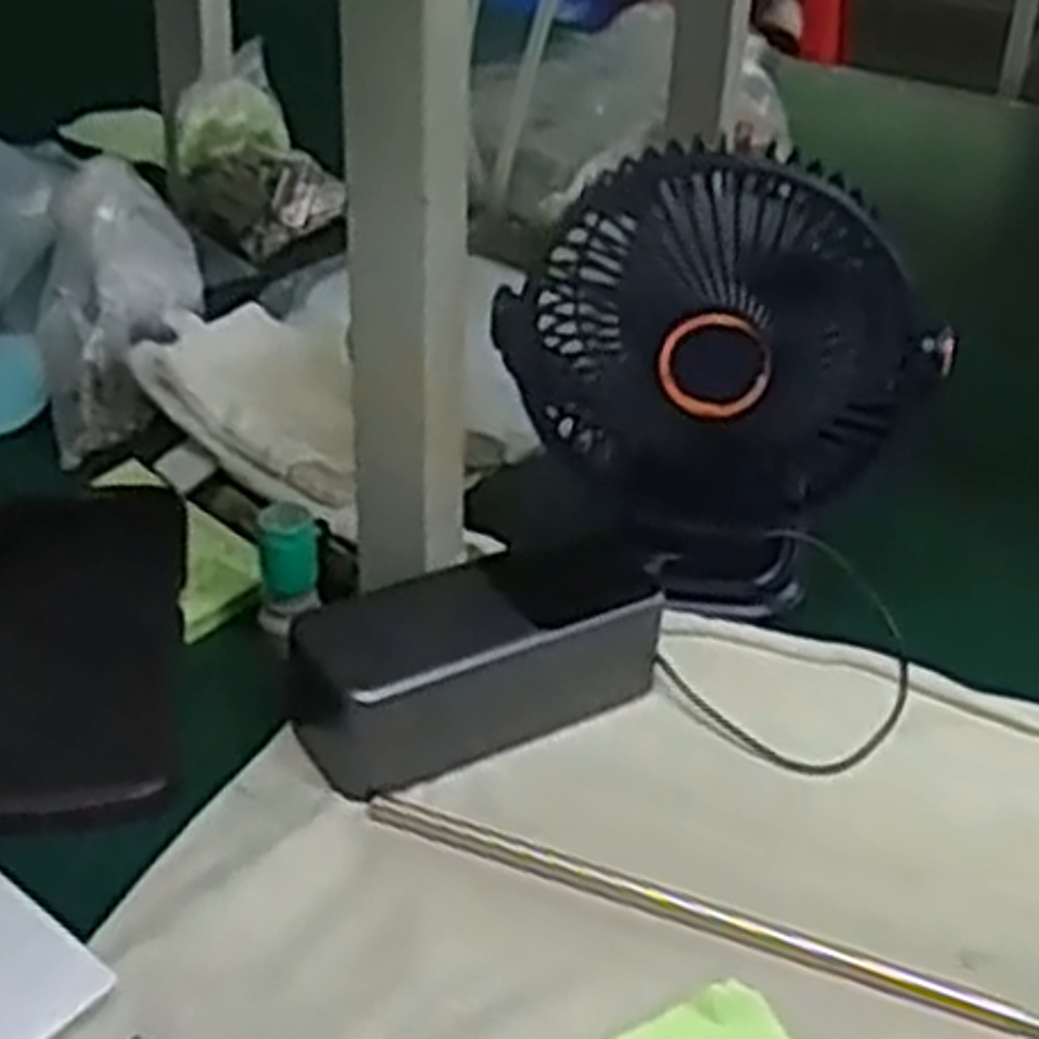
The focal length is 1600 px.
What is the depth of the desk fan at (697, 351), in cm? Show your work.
Edge pixels: (591, 182), (845, 490)
True size ≈ 15.5 cm
Size in pixels = √((845 - 591)² + (490 - 182)²) = 399 px
Depth = focal length × true size / size in pixels = 1600 × 15.5 / 399 = 62.2 cm
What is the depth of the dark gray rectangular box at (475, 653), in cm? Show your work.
Edge pixels: (291, 722), (663, 598)
True size ≈ 14.0 cm
Size in pixels = √((663 - 291)² + (722 - 598)²) = 392 px
Depth = focal length × true size / size in pixels = 1600 × 14.0 / 392 = 57.1 cm
